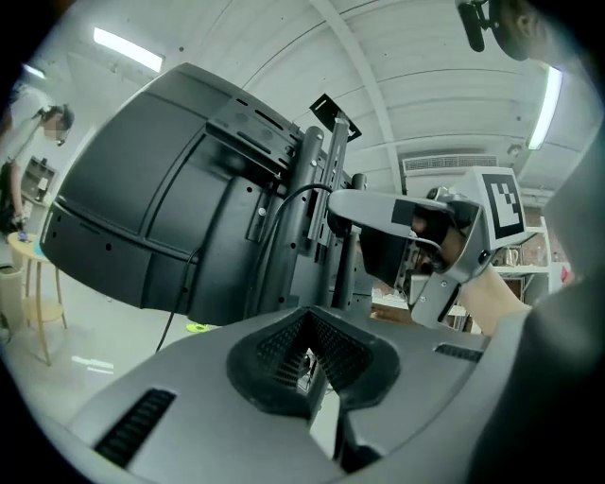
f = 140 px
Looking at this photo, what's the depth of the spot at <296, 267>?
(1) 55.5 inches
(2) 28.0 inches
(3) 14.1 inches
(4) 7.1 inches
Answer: 3
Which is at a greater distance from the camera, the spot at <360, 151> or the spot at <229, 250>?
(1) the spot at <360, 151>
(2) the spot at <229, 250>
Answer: 1
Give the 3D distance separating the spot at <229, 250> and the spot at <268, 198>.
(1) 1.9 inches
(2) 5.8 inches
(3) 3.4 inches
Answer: 2
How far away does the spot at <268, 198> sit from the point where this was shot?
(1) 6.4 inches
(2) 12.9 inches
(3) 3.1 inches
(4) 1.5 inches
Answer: 2
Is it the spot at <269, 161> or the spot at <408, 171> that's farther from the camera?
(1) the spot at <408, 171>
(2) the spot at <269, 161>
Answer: 1
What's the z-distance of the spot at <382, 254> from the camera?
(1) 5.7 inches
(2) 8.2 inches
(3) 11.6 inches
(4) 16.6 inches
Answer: 1
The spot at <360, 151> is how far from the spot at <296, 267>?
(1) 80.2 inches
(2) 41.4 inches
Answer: 1
